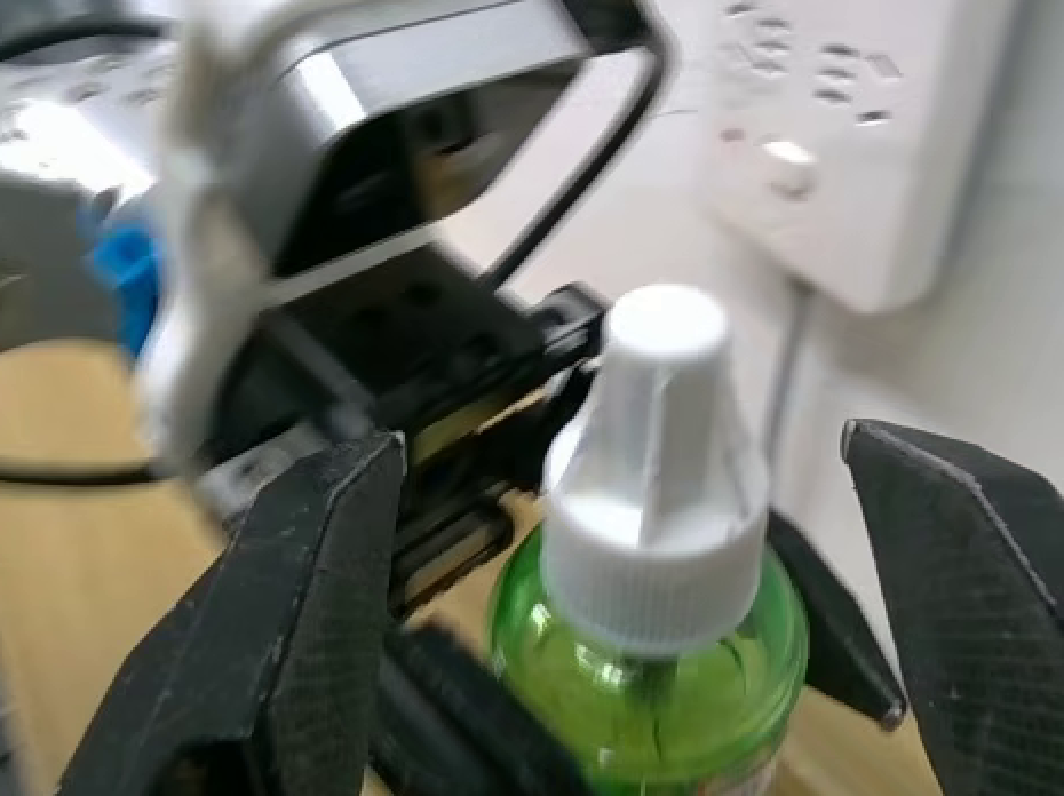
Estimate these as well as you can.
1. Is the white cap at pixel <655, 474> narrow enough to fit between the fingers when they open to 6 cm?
Yep.
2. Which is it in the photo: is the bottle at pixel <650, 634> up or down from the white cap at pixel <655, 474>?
Down.
